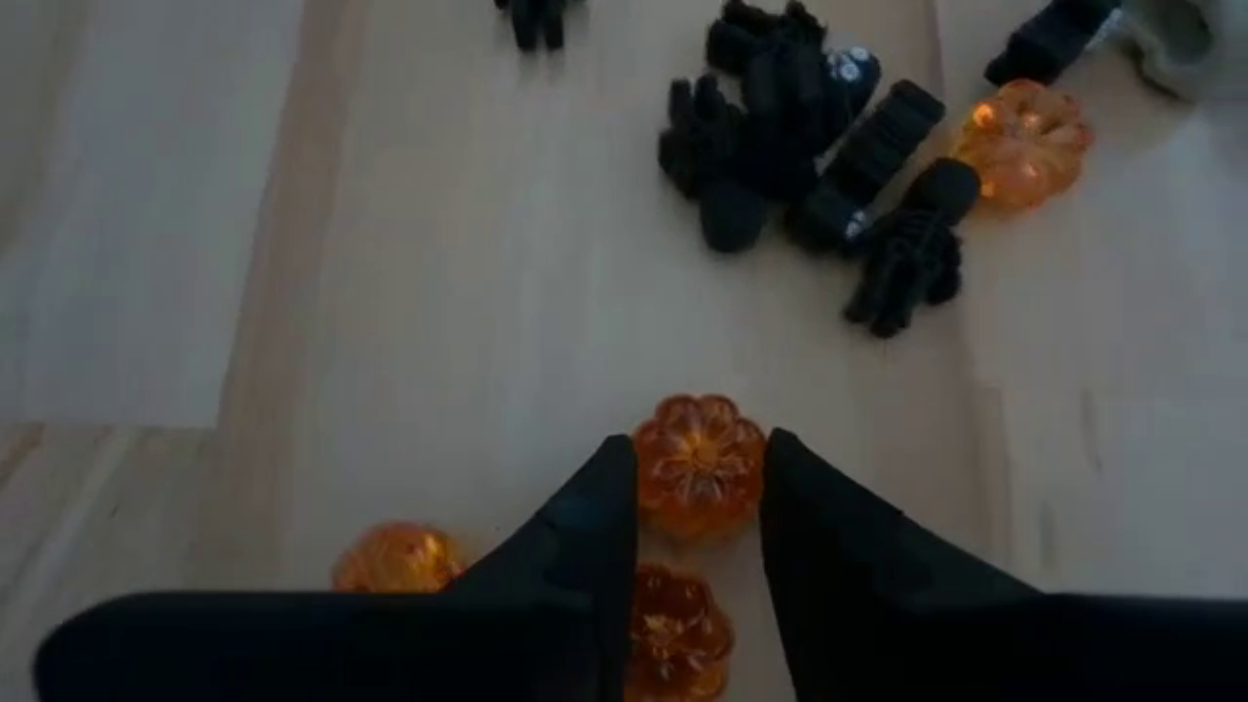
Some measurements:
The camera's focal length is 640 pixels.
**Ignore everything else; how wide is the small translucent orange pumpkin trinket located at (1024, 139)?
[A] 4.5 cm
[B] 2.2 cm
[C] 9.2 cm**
B

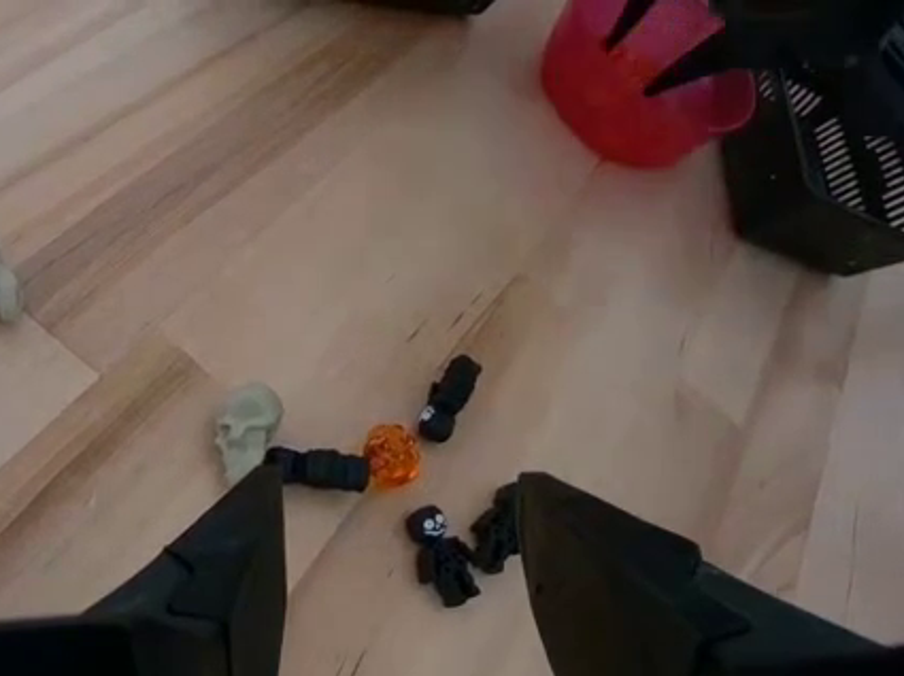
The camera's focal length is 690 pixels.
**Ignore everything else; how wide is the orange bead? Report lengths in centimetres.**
2.1 cm.

